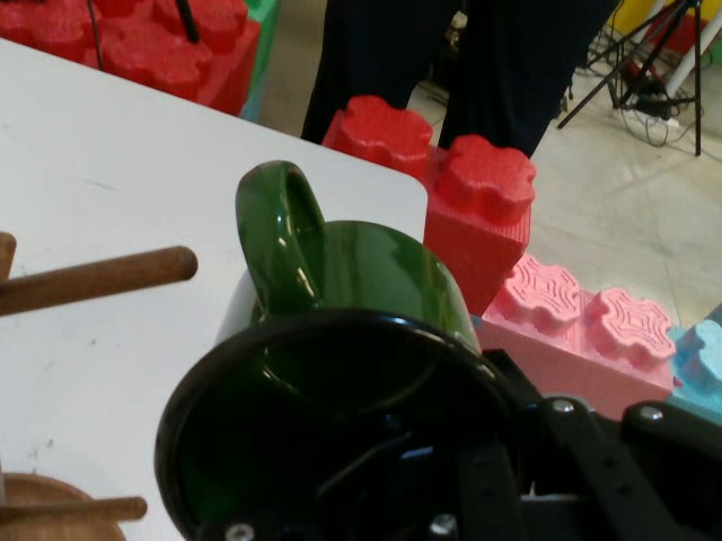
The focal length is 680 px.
| Euclidean the spot at <188, 159>–the pegs at <96, 281> | 52.3 cm |
| the pegs at <96, 281> depth estimate | 16.5 cm |
| dist the spot at <91, 290> to the spot at <582, 254> | 168.5 cm |
| the spot at <33, 211> depth | 56.9 cm |
| the spot at <91, 290> depth | 16.7 cm |
| Euclidean distance the spot at <643, 189> to the spot at <663, 37> | 55.8 cm |
| the spot at <188, 159> camera range | 66.6 cm |
| the spot at <582, 254> distance to camera | 173.1 cm |
